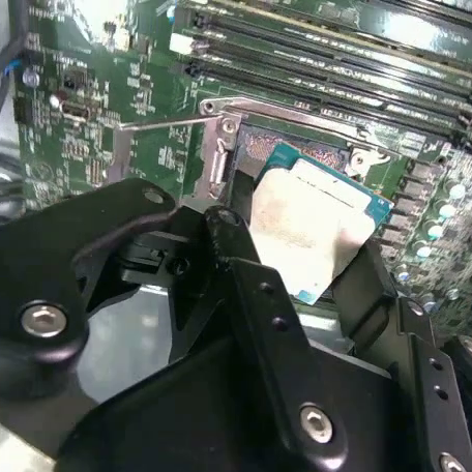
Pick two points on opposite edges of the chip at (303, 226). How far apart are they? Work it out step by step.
True span ≈ 4.4 cm
Edges: (253, 195), (353, 257)
Span in the image = sqrt((353 - 253)^2 + (257 - 195)^2) = 118 px
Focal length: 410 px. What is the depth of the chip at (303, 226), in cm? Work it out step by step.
Depth = focal length * true span / span in the image = 410 * 4.4 / 118 = 15.3 cm
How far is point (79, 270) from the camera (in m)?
0.081
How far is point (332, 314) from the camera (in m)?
0.279
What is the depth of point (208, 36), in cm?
18.5
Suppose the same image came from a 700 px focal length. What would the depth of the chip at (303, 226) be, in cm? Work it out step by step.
Depth = focal length * true span / span in the image = 700 * 4.4 / 118 = 26.1 cm
